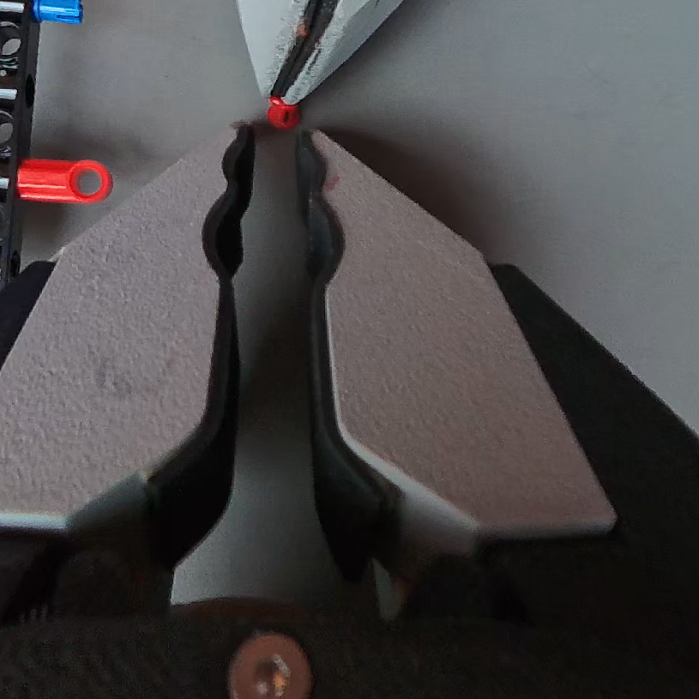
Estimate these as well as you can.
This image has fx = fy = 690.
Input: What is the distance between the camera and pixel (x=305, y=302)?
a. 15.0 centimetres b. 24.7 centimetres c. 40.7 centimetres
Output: a
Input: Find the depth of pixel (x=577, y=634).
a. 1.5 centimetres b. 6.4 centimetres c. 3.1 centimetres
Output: b
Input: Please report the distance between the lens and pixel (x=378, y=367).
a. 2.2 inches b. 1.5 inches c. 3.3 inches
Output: c
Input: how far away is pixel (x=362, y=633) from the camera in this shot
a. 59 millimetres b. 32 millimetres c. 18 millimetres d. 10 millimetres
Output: a
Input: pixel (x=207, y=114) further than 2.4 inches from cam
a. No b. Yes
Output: b
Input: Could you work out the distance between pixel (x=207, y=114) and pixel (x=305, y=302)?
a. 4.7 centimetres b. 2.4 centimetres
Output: a
